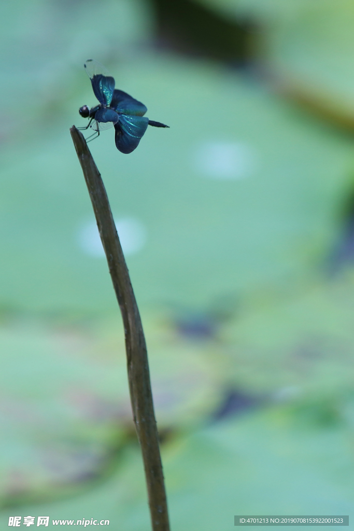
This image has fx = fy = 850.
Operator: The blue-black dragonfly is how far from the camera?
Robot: 33.5 centimetres
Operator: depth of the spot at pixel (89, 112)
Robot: 33.7 centimetres
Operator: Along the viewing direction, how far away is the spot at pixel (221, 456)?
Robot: 47.2 centimetres
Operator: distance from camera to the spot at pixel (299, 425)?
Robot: 48.9 centimetres
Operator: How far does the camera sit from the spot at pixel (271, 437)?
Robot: 48.6 centimetres
